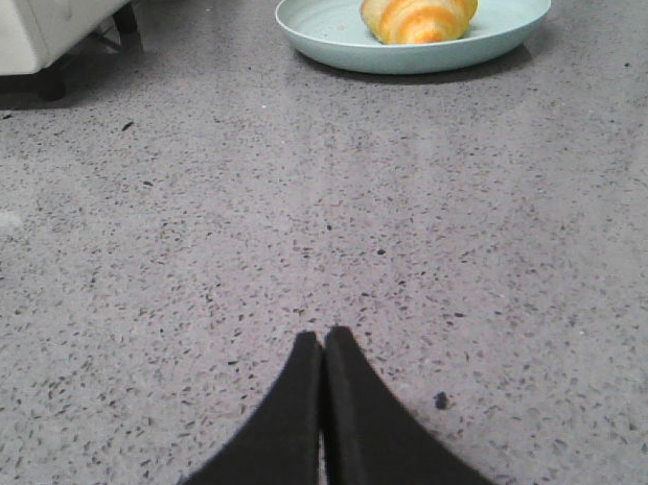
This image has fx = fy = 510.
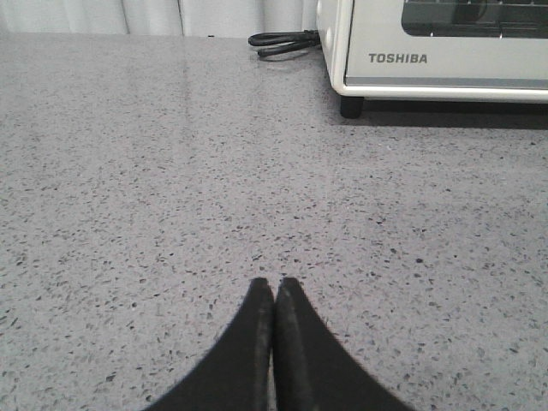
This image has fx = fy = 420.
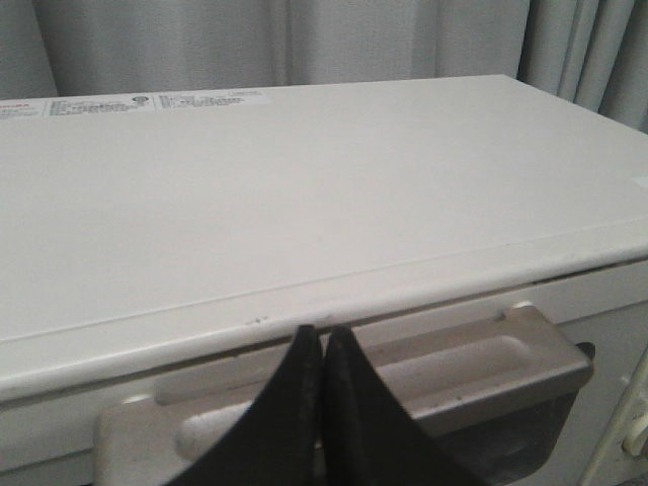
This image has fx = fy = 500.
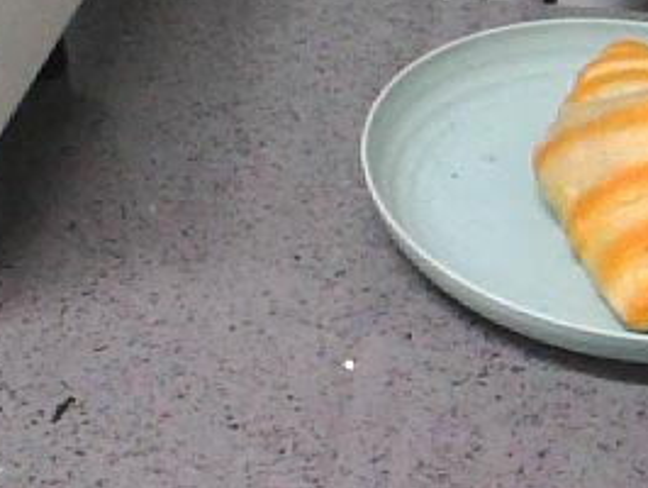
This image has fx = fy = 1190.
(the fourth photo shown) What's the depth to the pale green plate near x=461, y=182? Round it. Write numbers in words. nineteen inches
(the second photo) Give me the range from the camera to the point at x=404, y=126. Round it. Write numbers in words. thirteen inches
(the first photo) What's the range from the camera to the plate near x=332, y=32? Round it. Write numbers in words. seventeen inches
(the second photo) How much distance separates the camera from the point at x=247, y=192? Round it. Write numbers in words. ten inches
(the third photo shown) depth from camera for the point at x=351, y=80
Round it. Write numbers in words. sixteen inches
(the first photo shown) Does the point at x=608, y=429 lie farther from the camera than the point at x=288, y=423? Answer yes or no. yes
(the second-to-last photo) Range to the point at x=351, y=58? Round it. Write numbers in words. sixteen inches
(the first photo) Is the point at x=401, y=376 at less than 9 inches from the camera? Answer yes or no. yes
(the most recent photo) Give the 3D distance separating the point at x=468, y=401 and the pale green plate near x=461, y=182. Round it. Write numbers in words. five inches
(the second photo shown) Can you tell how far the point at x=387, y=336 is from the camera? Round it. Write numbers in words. seven inches
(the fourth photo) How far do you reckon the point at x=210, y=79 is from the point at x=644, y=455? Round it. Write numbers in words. ten inches
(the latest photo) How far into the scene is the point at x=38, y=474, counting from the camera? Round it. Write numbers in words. fourteen inches
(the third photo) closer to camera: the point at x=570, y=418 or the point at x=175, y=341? the point at x=175, y=341
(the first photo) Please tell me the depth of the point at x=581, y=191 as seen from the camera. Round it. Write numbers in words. nine inches
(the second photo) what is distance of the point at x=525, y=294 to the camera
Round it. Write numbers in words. seven inches
